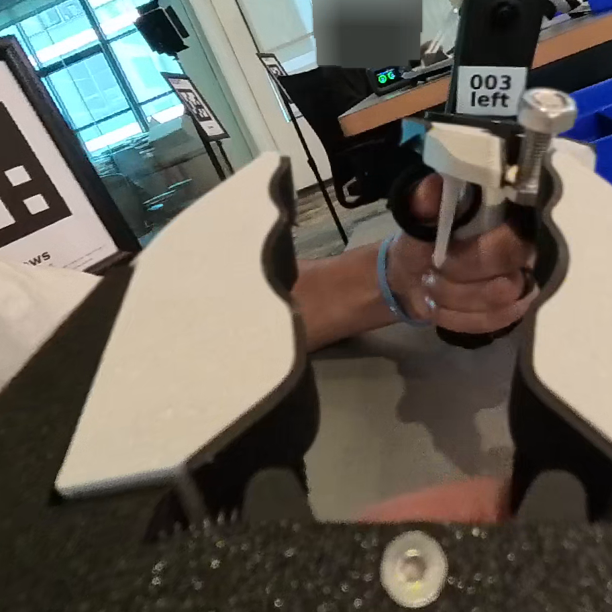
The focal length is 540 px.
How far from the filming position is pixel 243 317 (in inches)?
3.37

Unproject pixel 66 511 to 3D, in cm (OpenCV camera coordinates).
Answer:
(-2.4, 2.0, 6.9)

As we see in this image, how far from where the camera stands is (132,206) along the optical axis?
460.2cm

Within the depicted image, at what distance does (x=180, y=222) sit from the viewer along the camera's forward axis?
0.11 meters

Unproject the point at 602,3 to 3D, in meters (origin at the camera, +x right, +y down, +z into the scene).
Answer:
(0.476, -0.491, 0.723)

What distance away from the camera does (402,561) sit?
5.7 cm

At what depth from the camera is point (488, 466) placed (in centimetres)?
27.7

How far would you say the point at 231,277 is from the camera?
0.304 feet

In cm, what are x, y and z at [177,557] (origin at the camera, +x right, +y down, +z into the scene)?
(-1.1, 2.2, 5.9)

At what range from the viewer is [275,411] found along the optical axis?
74mm

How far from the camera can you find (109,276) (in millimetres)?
97

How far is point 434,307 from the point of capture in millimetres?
290
